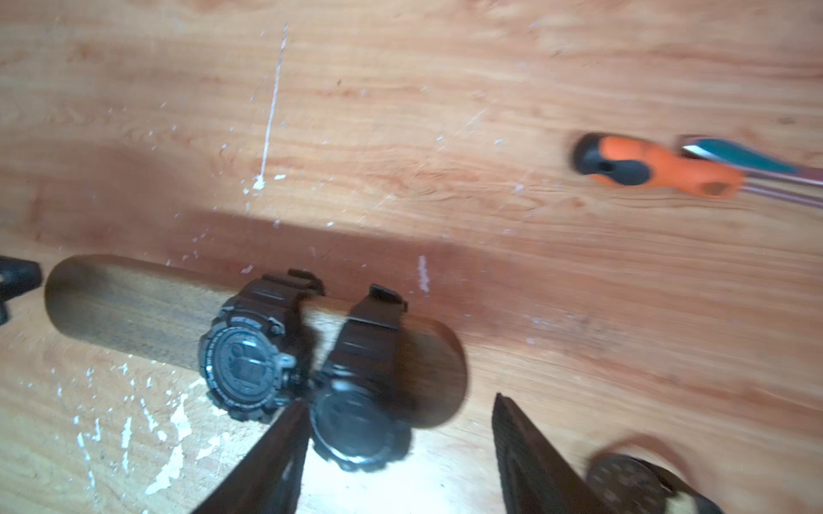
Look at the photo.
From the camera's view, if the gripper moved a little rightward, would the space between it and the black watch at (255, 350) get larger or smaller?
Larger
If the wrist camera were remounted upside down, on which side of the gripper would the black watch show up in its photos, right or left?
Right
